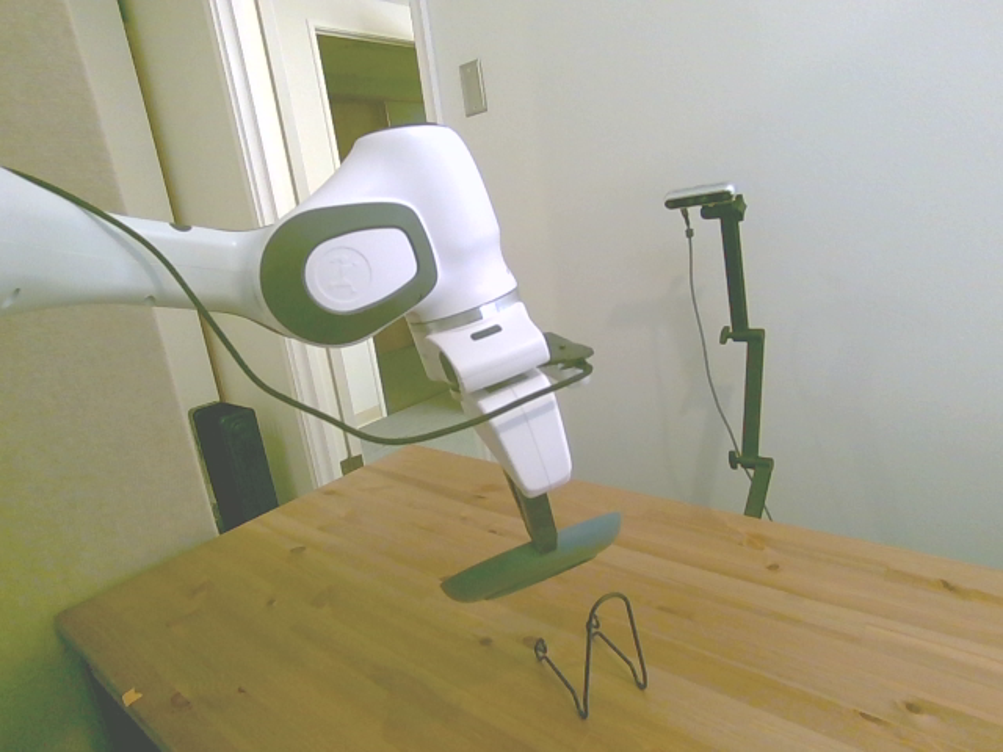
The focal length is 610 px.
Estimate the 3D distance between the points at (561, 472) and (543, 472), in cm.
1.3
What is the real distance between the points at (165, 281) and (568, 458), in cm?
30.9
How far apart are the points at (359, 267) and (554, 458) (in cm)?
17.3
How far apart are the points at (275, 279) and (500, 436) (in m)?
0.169
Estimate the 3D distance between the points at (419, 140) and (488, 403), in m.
0.179
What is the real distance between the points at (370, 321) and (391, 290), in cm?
2.4
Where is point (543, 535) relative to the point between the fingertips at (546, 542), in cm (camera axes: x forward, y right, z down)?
-1.3, -0.4, -1.0
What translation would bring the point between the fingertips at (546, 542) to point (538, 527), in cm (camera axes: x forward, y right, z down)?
-1.8, -0.8, -1.8
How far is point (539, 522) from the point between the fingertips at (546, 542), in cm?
3.0
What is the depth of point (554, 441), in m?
0.401
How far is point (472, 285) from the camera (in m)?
0.427
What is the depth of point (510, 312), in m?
0.439
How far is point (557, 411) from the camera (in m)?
0.400
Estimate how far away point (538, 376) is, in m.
0.405
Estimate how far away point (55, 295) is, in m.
0.379
